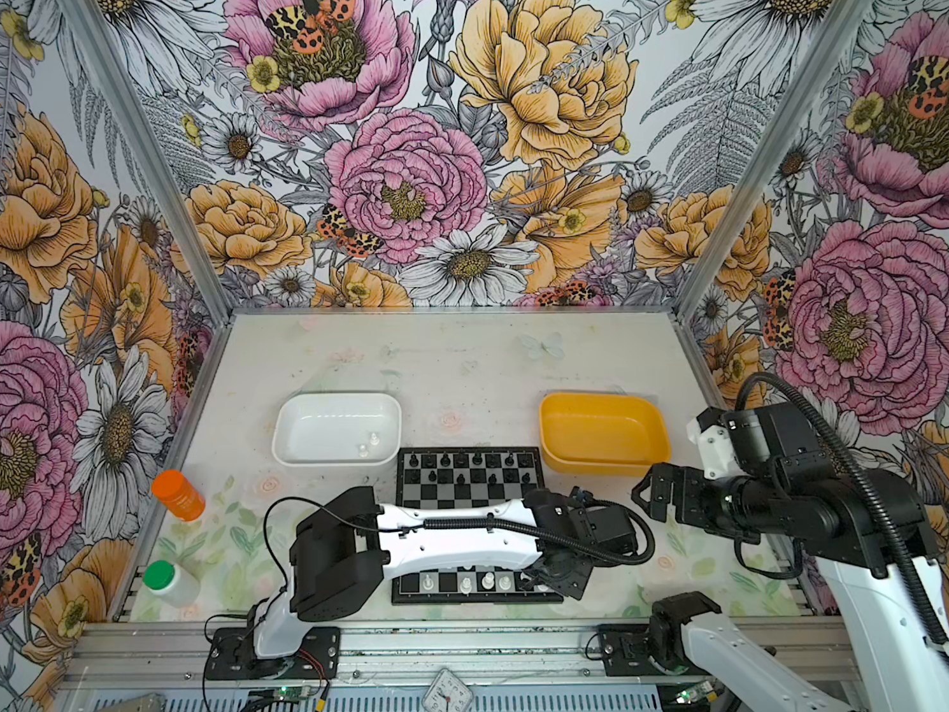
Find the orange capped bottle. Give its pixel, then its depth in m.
(172, 488), 0.818 m
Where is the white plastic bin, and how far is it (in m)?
(312, 428), 1.021 m
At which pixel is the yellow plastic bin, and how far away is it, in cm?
(624, 434), 99.6 cm
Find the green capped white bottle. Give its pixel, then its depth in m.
(171, 583), 0.738 m
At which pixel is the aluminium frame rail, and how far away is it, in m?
(252, 652), 0.618 m
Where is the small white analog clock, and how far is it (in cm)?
(447, 698), 69.7 cm
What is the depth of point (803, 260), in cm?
88.8
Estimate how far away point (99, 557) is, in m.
0.81
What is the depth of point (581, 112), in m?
0.92
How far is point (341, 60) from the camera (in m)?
0.85
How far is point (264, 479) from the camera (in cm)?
94.0
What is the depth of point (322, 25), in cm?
81.3
